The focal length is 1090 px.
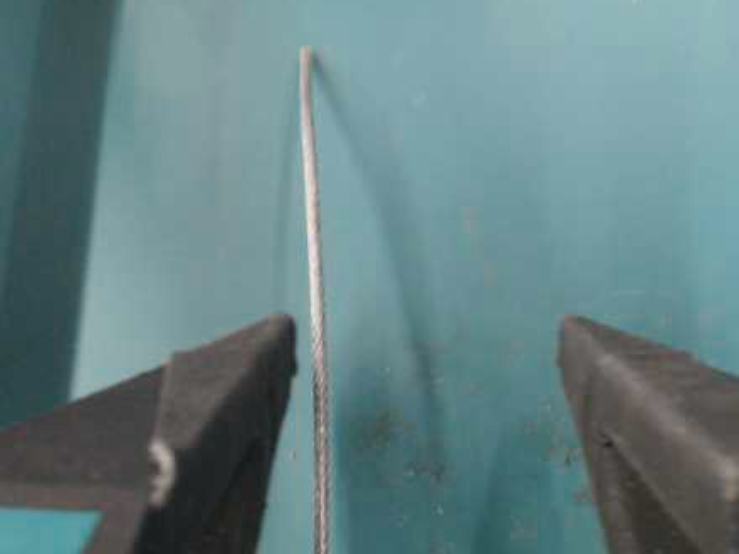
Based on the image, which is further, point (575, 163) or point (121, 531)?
point (575, 163)

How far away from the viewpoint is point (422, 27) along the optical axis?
207 mm

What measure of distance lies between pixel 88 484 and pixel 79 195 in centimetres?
11.8

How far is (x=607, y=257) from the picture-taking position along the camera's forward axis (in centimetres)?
19.5

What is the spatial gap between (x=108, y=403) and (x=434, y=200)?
0.100 metres

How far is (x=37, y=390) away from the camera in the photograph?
0.192m

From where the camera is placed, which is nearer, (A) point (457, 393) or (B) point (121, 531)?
(B) point (121, 531)

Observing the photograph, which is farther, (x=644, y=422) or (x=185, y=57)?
(x=185, y=57)

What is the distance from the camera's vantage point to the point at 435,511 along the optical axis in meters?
0.185

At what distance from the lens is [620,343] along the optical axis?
134mm

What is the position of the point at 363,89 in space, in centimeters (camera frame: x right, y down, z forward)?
(-0.1, -3.5, 20.4)

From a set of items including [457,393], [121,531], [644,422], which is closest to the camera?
[121,531]

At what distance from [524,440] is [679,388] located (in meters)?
0.074

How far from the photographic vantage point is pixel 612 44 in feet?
0.673

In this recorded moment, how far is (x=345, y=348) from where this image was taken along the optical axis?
0.631ft

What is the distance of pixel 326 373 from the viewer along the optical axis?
0.620 ft

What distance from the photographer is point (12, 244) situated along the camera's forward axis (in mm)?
198

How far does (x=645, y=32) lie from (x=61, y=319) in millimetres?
120

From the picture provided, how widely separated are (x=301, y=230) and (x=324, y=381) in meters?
0.028

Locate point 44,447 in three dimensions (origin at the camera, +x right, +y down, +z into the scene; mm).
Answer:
(-29, 15, 97)

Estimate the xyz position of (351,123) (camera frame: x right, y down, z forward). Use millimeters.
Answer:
(-3, -28, 202)

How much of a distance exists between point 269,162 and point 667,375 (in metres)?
0.101

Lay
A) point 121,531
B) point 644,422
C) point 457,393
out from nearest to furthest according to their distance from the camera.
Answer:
point 121,531 → point 644,422 → point 457,393
